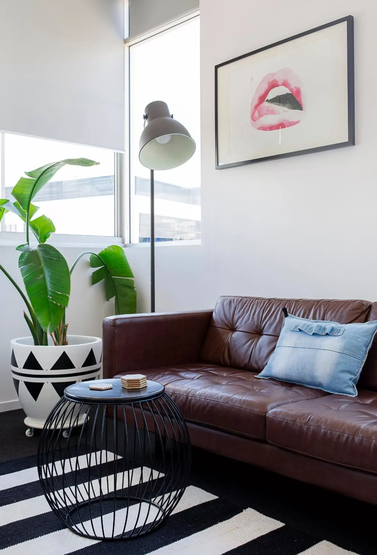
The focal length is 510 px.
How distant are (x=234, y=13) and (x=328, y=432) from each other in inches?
107

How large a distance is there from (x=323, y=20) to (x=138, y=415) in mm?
2305

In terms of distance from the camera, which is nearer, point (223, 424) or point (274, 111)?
point (223, 424)

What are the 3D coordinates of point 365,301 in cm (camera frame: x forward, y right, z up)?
(235, 82, -11)

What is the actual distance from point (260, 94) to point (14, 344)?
6.68 feet

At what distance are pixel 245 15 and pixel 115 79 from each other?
1240 millimetres

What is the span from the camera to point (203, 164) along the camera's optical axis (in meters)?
3.42

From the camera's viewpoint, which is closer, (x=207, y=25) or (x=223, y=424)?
(x=223, y=424)

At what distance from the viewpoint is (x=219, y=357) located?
2738mm

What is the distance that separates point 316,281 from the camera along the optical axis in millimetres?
2820

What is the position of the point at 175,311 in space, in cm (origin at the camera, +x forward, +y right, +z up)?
(341, -9, -23)

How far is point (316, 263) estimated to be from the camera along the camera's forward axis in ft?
9.27

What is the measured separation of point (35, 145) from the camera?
3549 mm

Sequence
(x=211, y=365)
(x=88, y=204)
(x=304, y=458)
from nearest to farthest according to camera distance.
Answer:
(x=304, y=458) → (x=211, y=365) → (x=88, y=204)

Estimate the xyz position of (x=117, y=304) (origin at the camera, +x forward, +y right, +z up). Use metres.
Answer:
(3.64, -0.51, -0.19)

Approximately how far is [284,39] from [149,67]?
1.39 metres

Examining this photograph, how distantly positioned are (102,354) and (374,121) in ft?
5.99

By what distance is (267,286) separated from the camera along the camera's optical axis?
3.05 meters

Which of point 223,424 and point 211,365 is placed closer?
point 223,424

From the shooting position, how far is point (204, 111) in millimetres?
3424

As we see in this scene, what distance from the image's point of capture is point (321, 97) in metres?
2.75

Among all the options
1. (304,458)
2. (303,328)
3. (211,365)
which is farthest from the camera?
(211,365)

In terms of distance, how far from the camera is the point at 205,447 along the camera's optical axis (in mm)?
2049
